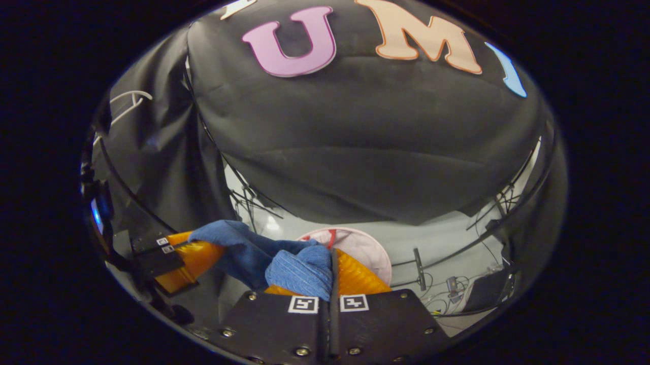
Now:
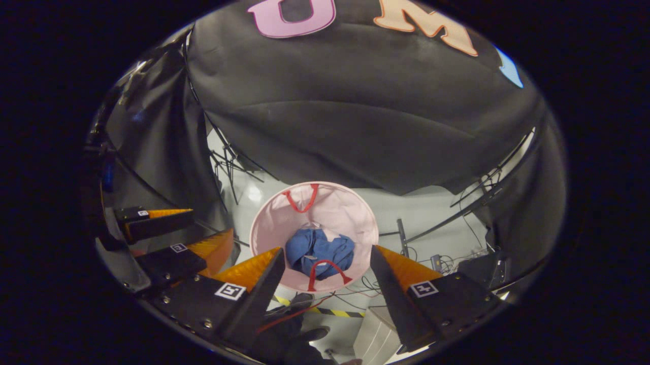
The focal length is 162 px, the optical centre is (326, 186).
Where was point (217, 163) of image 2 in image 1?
[237, 201]
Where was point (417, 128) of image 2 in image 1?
[426, 165]
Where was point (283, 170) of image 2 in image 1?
[301, 209]
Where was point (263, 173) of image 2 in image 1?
[281, 210]
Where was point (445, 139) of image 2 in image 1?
[454, 171]
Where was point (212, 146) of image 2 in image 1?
[231, 186]
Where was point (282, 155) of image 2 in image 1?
[299, 196]
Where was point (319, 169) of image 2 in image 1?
[335, 207]
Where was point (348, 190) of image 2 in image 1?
[363, 234]
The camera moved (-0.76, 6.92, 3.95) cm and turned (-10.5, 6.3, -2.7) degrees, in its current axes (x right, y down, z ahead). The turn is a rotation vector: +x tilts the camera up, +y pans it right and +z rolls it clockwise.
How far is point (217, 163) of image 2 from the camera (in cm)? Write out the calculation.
In image 1: (237, 201)
Lens distortion: too large to triangulate
Depth ≈ 79.9 cm
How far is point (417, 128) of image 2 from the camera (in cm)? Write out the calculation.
In image 1: (426, 165)
Lens distortion: too large to triangulate
Depth ≈ 46.3 cm
